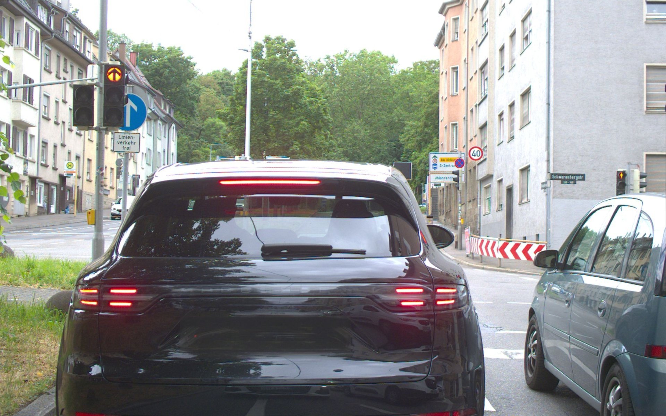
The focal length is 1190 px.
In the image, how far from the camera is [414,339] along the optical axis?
4.89 metres

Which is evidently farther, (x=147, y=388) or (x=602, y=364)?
(x=602, y=364)

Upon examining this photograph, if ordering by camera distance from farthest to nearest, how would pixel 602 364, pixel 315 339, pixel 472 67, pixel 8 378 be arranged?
pixel 472 67
pixel 8 378
pixel 602 364
pixel 315 339

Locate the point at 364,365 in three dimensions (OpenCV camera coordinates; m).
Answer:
(0.14, 0.68, 5.01)

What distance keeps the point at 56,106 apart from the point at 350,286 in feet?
239

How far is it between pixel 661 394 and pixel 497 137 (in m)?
44.4

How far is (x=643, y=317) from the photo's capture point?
6.41 metres

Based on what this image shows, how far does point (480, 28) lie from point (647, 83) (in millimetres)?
24300

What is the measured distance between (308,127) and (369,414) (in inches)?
2213

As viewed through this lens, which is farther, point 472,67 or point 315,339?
point 472,67

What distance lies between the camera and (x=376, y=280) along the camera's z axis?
16.0 feet

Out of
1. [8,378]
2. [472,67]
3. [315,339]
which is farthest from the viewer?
[472,67]

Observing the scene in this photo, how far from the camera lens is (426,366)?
4.94 metres

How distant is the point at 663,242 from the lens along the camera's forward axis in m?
6.58

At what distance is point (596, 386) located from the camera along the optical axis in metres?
7.53

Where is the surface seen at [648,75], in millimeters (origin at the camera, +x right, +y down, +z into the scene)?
(9657, -3875, 36080)

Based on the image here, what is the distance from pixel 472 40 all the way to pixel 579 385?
189 feet

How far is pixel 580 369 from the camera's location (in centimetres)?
782

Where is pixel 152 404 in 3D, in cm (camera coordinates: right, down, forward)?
(-75, 83, 498)

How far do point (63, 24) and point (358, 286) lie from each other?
76130mm

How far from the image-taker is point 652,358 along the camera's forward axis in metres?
6.25

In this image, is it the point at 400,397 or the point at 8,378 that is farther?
the point at 8,378

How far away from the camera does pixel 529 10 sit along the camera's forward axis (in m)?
43.9
